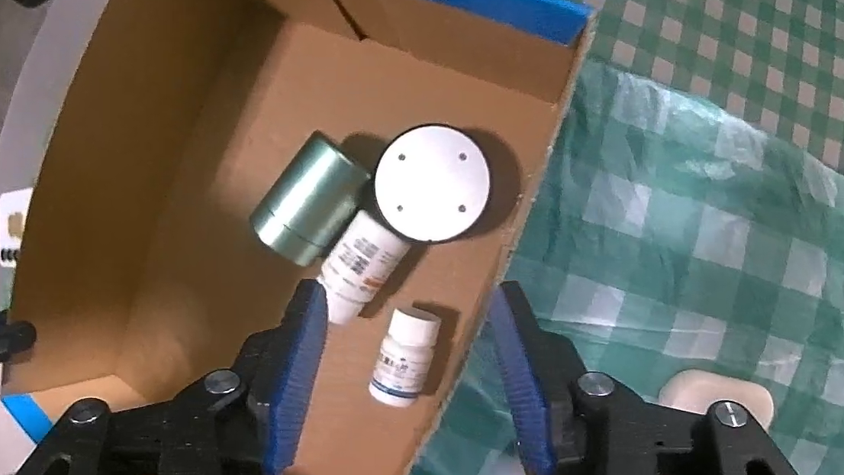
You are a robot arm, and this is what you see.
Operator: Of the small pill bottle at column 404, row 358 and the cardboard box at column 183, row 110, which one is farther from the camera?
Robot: the cardboard box
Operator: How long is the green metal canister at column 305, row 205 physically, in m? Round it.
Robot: 0.06 m
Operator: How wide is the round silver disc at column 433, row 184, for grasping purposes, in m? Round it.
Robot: 0.06 m
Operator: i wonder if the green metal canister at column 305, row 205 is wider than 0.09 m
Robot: nope
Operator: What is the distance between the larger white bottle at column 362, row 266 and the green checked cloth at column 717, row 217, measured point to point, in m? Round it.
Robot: 0.20 m
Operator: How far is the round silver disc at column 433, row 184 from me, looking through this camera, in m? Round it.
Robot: 0.23 m
